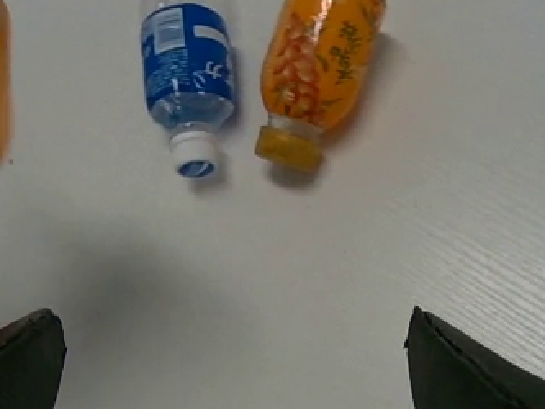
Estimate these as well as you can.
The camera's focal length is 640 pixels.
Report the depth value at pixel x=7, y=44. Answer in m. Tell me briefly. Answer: In camera coordinates, pixel x=7, y=44 has a depth of 0.244 m.
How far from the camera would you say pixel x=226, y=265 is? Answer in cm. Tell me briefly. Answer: From where the picture was taken, pixel x=226, y=265 is about 42.7 cm away.
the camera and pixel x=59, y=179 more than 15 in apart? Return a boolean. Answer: true
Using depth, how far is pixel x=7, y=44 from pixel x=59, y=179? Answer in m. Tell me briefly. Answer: Between pixel x=7, y=44 and pixel x=59, y=179, the distance is 0.288 m.
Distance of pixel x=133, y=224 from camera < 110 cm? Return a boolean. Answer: true
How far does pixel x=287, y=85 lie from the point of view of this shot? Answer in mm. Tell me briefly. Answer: The distance between the lens and pixel x=287, y=85 is 391 mm.
